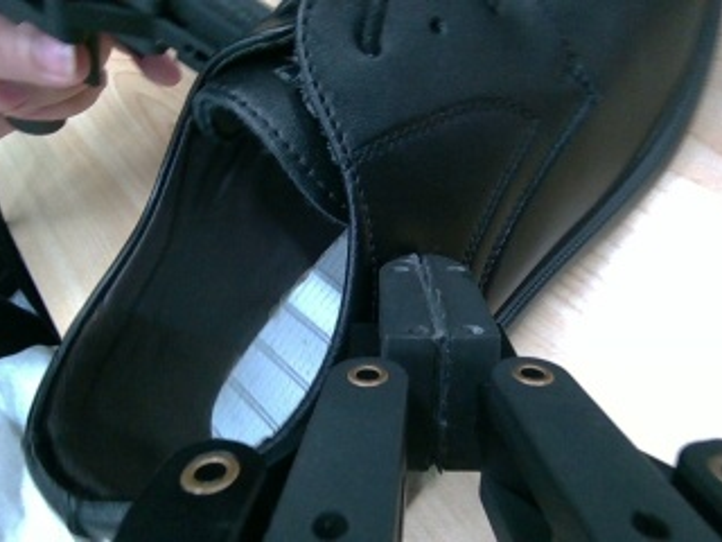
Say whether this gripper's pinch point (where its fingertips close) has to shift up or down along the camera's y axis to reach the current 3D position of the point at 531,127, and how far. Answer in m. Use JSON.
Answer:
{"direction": "up", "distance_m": 0.041}

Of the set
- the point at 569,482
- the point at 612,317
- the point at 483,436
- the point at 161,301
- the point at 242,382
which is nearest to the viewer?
the point at 569,482

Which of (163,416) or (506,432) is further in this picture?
(163,416)

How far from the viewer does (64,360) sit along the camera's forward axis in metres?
0.158

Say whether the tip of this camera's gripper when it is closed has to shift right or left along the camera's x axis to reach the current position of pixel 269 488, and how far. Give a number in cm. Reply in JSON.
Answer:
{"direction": "left", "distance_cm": 2.4}

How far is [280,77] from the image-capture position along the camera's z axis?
104 mm

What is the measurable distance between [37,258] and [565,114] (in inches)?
12.43

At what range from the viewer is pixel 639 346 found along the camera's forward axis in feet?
0.463

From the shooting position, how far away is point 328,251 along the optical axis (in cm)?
20.4

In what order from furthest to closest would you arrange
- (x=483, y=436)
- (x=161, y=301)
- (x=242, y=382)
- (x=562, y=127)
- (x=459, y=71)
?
1. (x=242, y=382)
2. (x=161, y=301)
3. (x=562, y=127)
4. (x=459, y=71)
5. (x=483, y=436)

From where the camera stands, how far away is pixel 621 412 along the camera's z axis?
0.138 m

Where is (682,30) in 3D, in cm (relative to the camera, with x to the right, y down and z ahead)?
(9.4, -7.0, 13.9)

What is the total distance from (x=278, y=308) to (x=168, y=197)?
0.226ft

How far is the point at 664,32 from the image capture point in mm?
132

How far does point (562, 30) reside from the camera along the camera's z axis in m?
0.112

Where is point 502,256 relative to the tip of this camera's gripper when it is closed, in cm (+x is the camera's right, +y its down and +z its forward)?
(2.5, -1.0, 2.1)

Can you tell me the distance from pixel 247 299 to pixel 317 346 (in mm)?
34

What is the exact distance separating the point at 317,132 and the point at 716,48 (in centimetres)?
14.6

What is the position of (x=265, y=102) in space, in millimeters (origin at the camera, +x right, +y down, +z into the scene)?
(-19, -34, 99)

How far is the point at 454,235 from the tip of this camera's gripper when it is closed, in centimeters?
1.8

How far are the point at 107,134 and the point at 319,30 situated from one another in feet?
0.900

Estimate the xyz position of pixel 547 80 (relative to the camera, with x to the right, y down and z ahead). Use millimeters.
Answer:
(43, -44, 112)

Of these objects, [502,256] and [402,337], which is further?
[502,256]

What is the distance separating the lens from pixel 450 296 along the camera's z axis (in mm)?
90

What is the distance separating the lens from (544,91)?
112mm

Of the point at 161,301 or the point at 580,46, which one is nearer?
the point at 580,46
